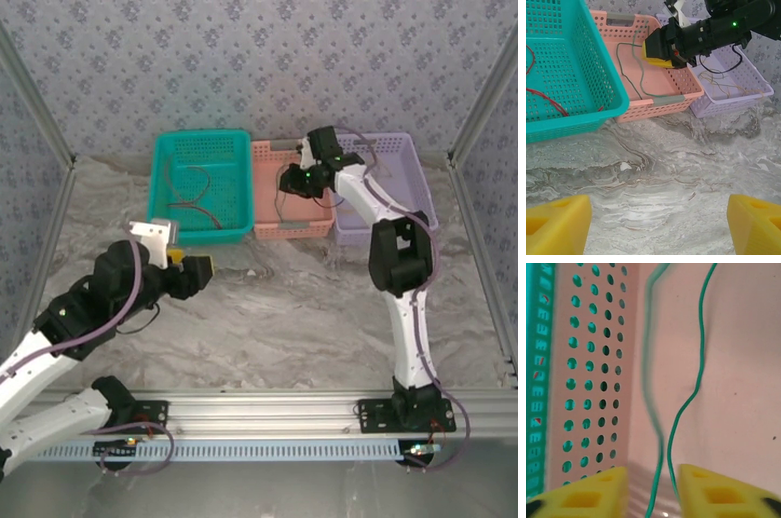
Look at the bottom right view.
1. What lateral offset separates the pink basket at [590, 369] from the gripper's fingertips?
Left: 0.047 metres
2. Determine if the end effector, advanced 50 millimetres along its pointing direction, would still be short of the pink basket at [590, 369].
Yes
